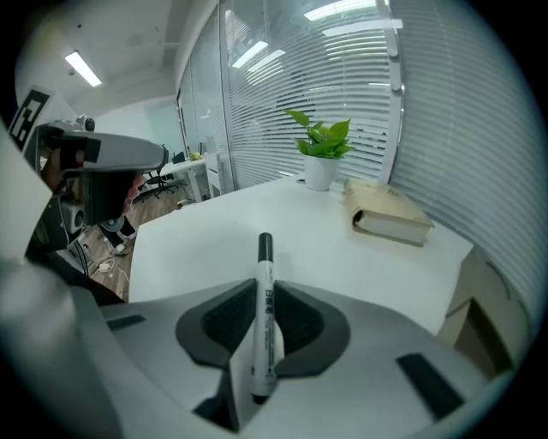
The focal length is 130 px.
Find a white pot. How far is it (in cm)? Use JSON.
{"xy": [320, 171], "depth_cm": 32.4}
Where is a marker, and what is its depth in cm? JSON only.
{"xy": [263, 319], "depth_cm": 9.0}
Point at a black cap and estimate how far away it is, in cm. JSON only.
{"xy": [265, 238], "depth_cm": 13.3}
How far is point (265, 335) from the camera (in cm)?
8.1
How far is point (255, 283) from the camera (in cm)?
10.5
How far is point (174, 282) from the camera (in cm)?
13.4
